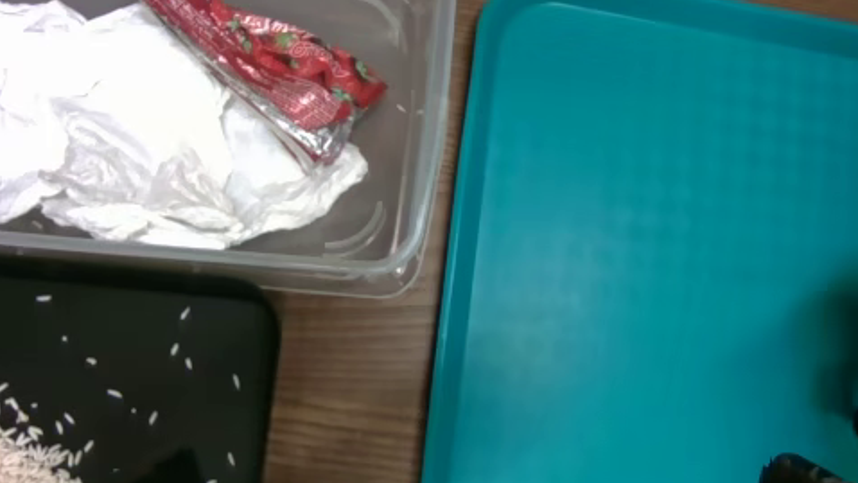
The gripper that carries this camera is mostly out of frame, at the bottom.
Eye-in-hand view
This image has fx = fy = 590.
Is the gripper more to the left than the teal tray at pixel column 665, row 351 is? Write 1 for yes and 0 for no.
1
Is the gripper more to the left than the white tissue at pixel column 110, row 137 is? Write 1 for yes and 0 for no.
0
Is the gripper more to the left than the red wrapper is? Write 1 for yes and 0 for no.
0
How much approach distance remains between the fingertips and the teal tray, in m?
0.213
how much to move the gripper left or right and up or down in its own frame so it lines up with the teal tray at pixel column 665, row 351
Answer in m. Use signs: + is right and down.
(0.105, 0.118)
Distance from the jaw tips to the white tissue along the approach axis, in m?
0.207
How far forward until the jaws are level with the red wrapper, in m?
0.225
